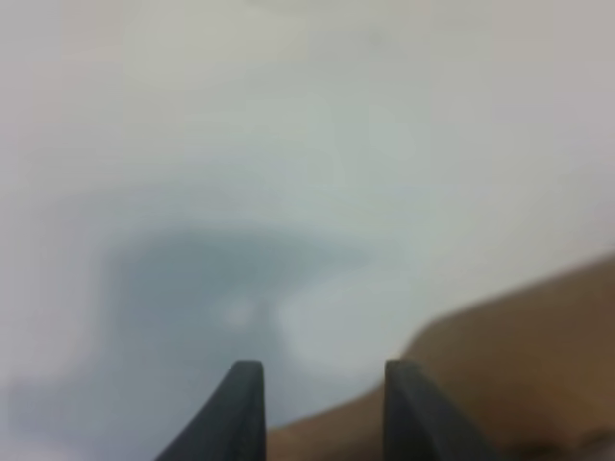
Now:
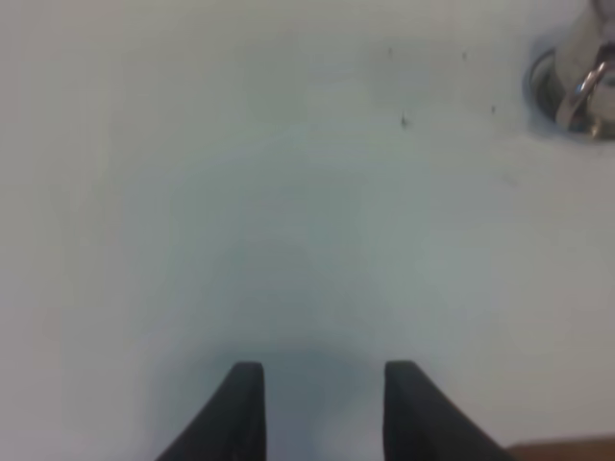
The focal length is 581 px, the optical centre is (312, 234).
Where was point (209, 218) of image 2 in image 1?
[55, 167]
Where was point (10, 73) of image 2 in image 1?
out of view
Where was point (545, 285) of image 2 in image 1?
[436, 146]
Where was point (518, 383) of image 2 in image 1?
[427, 256]
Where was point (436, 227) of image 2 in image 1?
[313, 112]
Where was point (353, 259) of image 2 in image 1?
[231, 173]
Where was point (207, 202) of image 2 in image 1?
[46, 149]
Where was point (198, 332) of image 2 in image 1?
[81, 300]
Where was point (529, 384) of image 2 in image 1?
[439, 254]
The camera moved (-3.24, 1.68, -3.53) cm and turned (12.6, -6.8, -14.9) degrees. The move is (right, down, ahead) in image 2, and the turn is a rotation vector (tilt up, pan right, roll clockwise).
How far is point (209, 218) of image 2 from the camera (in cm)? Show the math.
Match in image 1: (55, 167)
Lens distortion: small
Corrected for the turn = (55, 167) rotated by (-12.6, 6.8, 14.9) degrees = (144, 242)
Shift in x = 144 - 209 = -65 px
Pixels from centre = 144 - 312 = -168 px
Depth = (focal length * move right - pixels from centre * move ahead) / shift = (581 * (-3.24) - (-168) * (-3.53)) / (-65) = (-1882.44 - 593.04) / (-65) = -2475.48 / (-65) = 38.1 cm
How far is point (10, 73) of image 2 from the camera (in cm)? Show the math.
Match in image 1: out of view, so can't triangulate
Depth by eye ~ 43.9 cm
